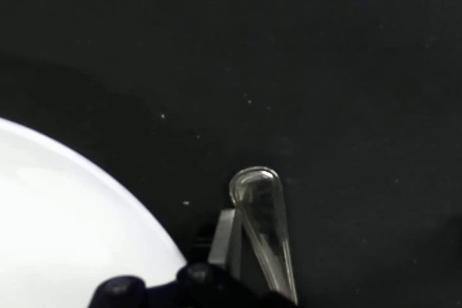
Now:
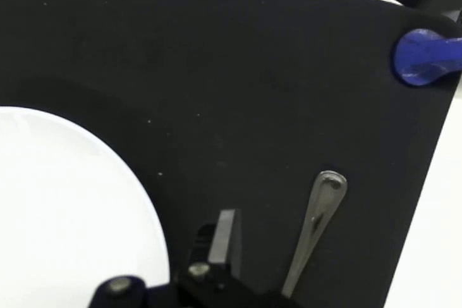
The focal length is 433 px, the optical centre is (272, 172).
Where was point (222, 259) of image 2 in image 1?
on the gripper
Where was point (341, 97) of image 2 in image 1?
out of view
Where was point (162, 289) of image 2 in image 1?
on the gripper
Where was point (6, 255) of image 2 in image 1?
out of view
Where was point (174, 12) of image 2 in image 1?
out of view
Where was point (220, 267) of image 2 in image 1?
on the gripper
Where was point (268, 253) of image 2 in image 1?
out of view
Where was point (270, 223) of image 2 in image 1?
[372, 266]
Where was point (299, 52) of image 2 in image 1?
out of view
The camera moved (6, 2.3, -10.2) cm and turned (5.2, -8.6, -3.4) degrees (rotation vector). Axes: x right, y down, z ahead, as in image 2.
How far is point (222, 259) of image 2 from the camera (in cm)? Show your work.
Same point in image 1: it moves with the camera, so can't triangulate
Depth ≈ 12.0 cm
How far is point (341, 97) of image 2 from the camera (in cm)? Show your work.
Same point in image 1: out of view, so can't triangulate
Depth ≈ 24.1 cm
